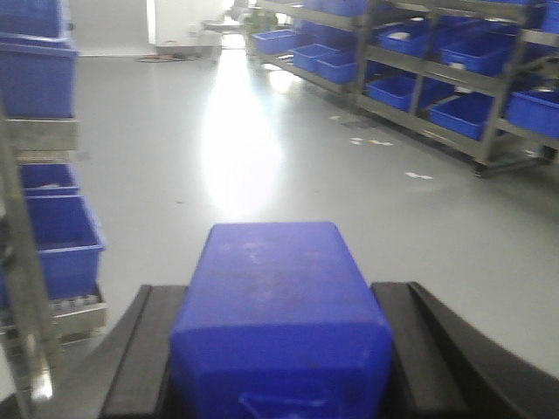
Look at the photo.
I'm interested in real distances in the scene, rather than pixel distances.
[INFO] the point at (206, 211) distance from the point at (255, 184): 0.39 m.
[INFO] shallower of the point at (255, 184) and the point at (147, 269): The point at (147, 269).
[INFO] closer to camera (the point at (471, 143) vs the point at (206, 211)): The point at (206, 211).
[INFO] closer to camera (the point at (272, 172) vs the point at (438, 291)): The point at (438, 291).
